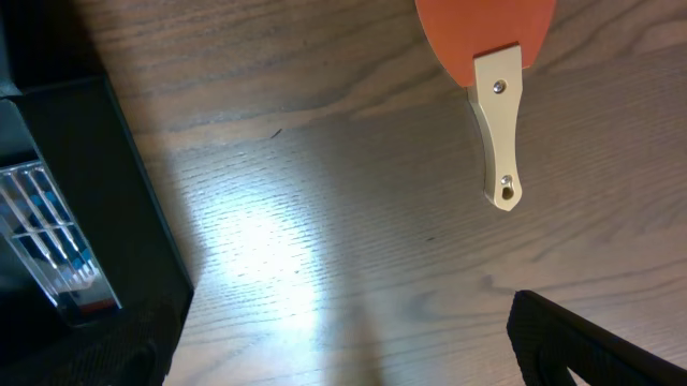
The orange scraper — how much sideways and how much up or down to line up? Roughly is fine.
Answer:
4 in to the right, 3 in up.
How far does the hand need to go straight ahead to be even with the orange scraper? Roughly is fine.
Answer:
Around 7 in.
